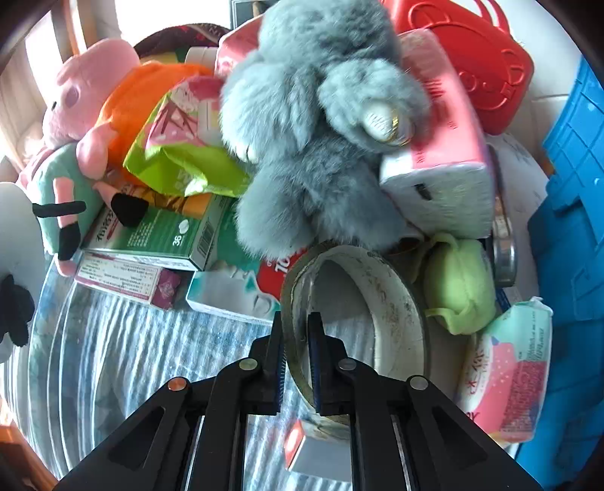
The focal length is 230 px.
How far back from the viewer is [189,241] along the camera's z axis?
0.13 meters

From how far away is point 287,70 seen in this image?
0.07m

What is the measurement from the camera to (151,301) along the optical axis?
0.13 metres

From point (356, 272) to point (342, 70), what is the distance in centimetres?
11.5

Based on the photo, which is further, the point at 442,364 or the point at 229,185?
the point at 442,364

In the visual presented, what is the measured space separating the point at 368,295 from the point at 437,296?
0.154ft

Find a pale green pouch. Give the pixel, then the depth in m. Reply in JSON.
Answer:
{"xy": [460, 283], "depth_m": 0.109}

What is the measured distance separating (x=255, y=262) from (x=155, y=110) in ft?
0.39

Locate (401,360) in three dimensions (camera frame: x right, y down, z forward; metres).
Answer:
(0.065, 0.063, 0.125)

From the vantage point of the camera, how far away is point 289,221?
9.2 centimetres

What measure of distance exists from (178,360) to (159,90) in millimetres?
199

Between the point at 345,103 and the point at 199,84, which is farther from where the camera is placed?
the point at 199,84

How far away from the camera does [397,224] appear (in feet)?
0.32

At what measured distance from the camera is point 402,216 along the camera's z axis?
100 mm

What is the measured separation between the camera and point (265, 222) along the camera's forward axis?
0.09 metres

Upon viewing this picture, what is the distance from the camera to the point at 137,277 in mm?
137

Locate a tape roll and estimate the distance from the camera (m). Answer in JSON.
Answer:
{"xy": [359, 302], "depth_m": 0.157}

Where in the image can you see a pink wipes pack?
[509, 370]

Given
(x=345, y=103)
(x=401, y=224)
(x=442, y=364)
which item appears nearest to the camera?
(x=345, y=103)

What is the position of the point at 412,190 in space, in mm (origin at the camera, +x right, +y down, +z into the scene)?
(45, -27, 82)

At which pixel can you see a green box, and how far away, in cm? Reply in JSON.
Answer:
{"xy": [158, 234], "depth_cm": 13.5}

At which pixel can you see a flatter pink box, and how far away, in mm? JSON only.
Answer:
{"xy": [125, 275], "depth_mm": 137}
